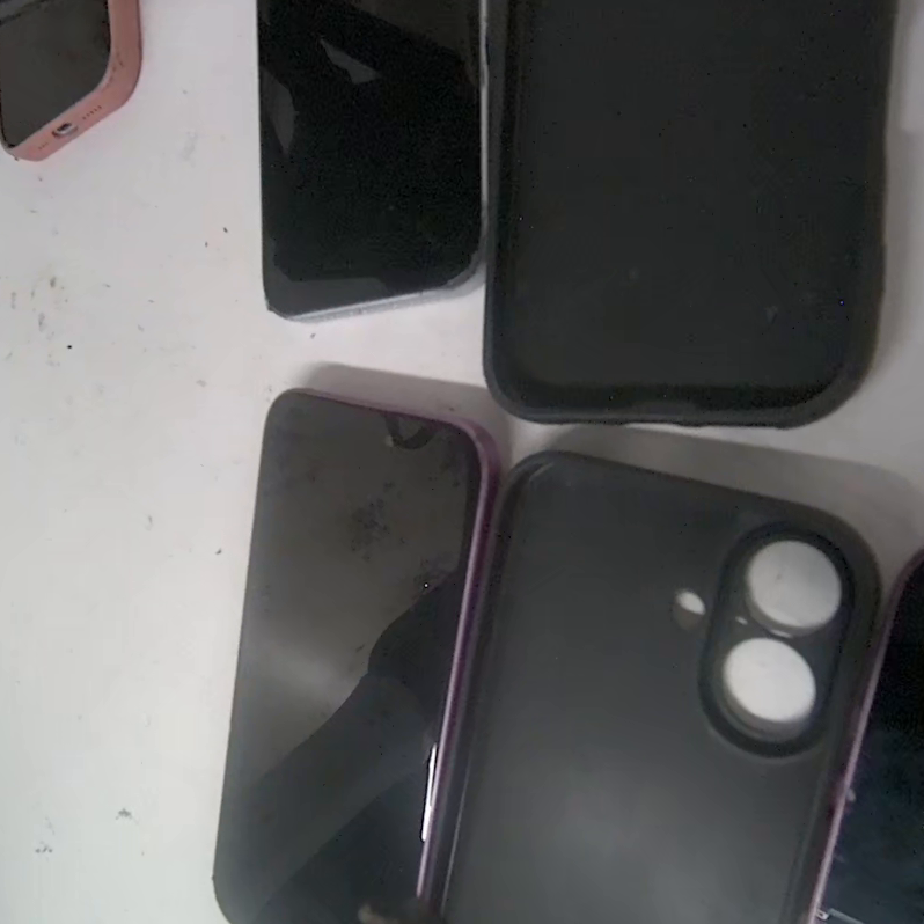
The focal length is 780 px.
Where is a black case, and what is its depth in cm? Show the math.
Position in the image: (639, 829)
Edge pixels: (450, 808), (818, 873)
Apparent size = sqrt((818 - 450)^2 + (873 - 808)^2) = 374 px
Physical size: about 7.6 cm
Distance from the camera = focal length * physical size / apparent size = 780 * 7.6 / 374 = 15.9 cm
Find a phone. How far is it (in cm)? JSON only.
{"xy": [376, 482], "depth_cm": 19.2}
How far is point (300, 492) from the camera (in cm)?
20.6
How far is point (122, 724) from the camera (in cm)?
26.9
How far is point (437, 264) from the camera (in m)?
0.184
